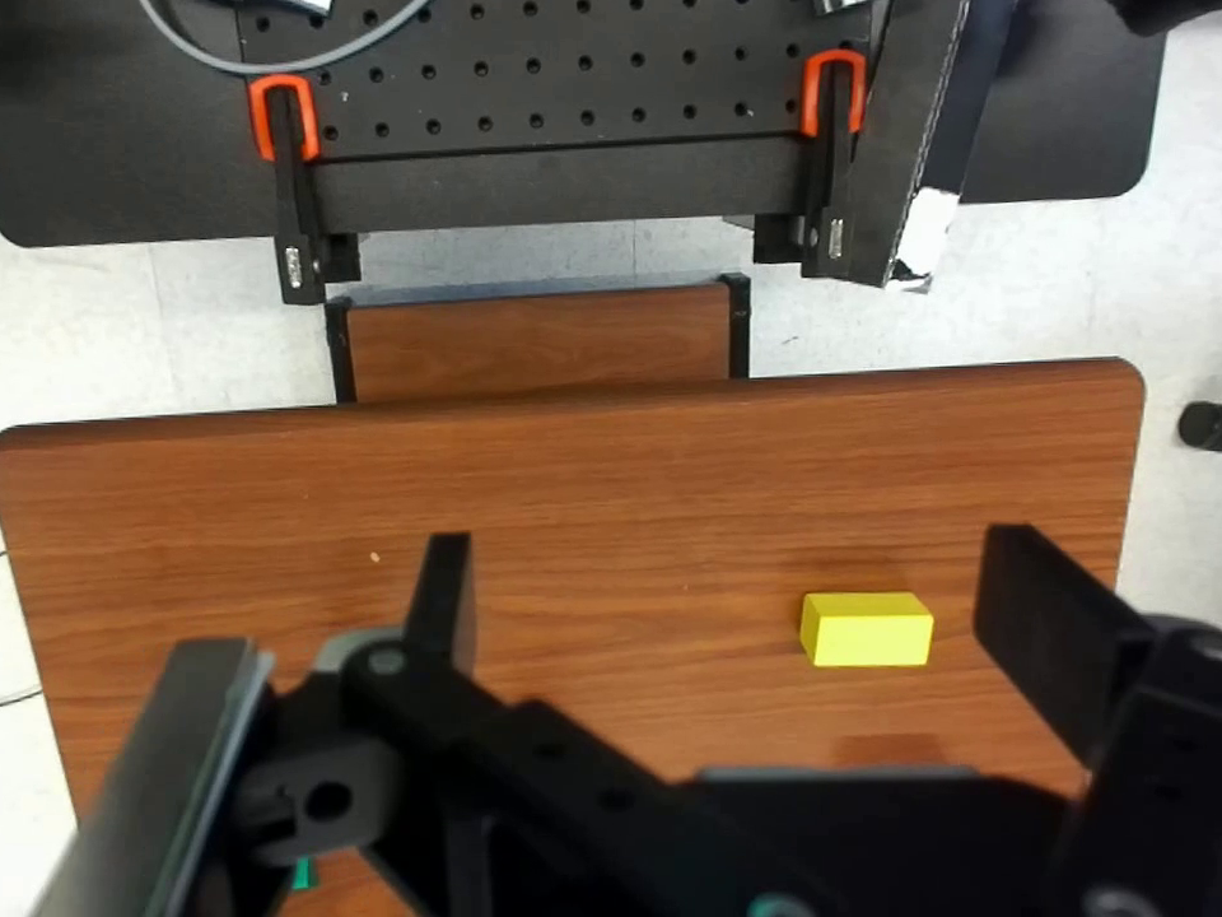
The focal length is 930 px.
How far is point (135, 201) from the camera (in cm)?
46.7
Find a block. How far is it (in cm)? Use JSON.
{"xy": [863, 628], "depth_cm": 49.2}
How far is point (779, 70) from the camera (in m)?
0.451
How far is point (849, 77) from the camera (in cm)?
44.4
